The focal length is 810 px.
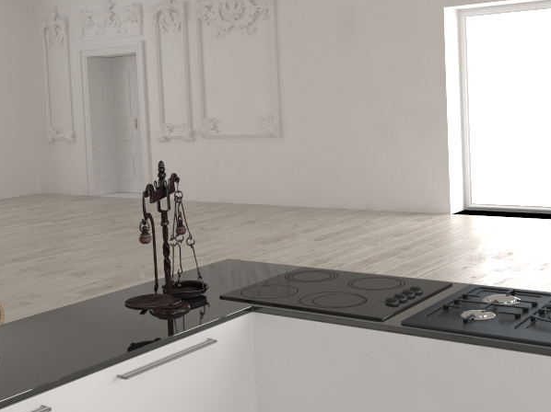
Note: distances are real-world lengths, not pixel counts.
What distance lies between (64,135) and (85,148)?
0.57 m

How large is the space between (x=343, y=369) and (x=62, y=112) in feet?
41.9

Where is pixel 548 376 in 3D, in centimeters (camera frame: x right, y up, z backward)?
(70, -43, -212)

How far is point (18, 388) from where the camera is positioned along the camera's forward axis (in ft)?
6.53

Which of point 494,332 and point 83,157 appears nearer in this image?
point 494,332

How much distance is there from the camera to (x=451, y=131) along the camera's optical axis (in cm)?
1025

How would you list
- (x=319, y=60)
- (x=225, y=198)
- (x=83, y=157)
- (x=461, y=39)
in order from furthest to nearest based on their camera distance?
(x=83, y=157) → (x=225, y=198) → (x=319, y=60) → (x=461, y=39)

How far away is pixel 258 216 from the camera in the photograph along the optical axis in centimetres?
1084

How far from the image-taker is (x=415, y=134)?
10.4 meters

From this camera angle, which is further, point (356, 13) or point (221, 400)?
point (356, 13)

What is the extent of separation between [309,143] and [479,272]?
15.9 ft

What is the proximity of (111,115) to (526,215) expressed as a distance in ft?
25.1

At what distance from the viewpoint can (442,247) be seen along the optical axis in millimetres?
8135

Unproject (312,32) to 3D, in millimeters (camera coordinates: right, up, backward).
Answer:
(517, 2403, -11123)

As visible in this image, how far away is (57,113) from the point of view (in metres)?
14.5

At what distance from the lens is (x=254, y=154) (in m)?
12.0

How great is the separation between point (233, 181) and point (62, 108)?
404 centimetres

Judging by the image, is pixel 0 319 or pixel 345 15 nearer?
pixel 0 319

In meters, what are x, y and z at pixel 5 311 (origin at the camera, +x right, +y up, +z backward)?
(-2.08, -0.81, -6.39)

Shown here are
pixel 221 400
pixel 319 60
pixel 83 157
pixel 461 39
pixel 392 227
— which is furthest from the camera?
pixel 83 157

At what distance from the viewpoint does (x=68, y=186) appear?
14566 millimetres

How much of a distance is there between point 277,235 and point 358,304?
21.9 ft

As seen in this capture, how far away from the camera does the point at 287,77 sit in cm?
1147
